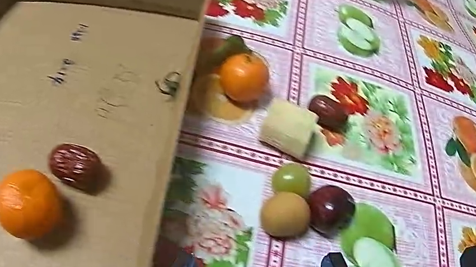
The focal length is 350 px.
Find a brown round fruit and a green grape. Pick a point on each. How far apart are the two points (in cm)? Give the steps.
Brown round fruit: pixel (285, 213), depth ≈ 18.3 cm
Green grape: pixel (292, 177), depth ≈ 20.0 cm
Offset in the image plane ≈ 2.0 cm
Depth offset = 20.0 − 18.3 = 1.7 cm
Total distance = √(offset in the image plane² + depth offset²) = √(2.0² + 1.7²) = 2.6 cm
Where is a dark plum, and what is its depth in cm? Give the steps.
Position in the image: (331, 208)
Edges: (318, 232), (340, 188)
Apparent size = √((340 − 318)² + (232 − 188)²) = 49 px
Actual size ≈ 2.9 cm
Distance from the camera = focal length × actual size / apparent size = 350 × 2.9 / 49 = 20.7 cm
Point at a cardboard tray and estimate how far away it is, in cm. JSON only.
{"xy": [176, 119], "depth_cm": 17.8}
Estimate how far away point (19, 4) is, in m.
0.24
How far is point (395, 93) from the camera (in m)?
0.29
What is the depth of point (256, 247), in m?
0.19
